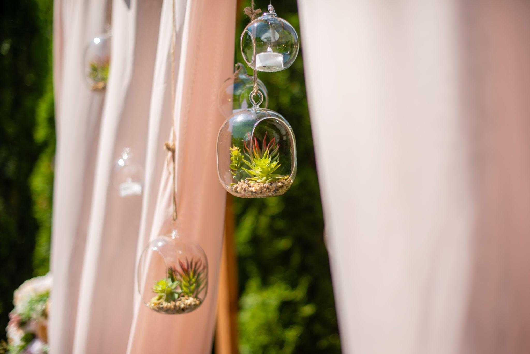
> Can I get the width of the hanging glass terrarium seen at <256, 153>? [cm] Answer in JSON.
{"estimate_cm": 10}
> From the camera, how far is the hanging glass terrarium seen at <256, 153>? [cm] Answer in JSON.
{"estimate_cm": 71}
